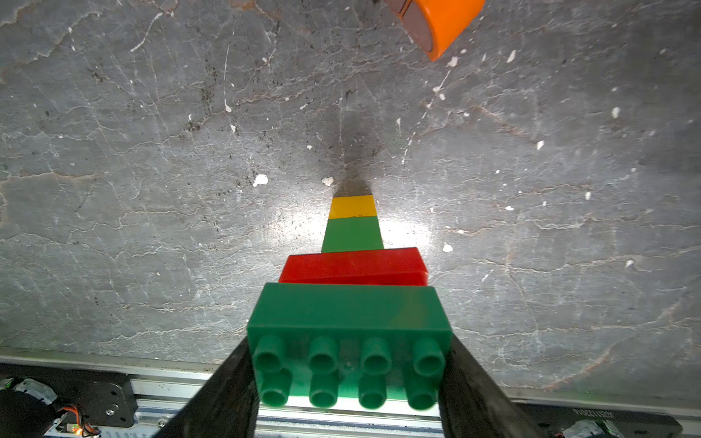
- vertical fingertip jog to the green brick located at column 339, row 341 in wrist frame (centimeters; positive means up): 2.1
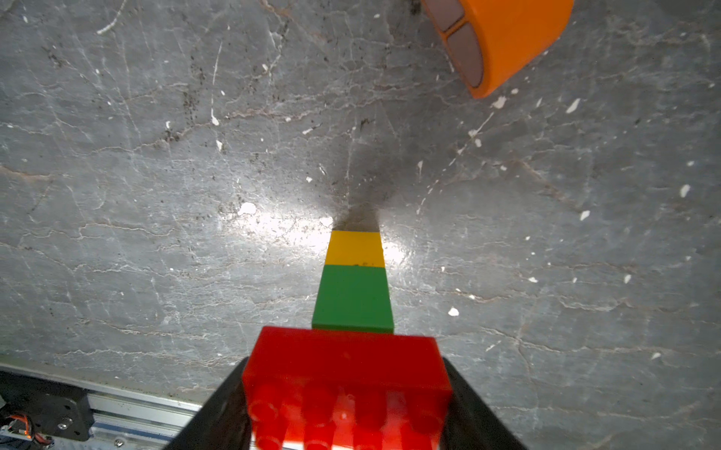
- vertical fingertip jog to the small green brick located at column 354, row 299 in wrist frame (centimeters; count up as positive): 1.1
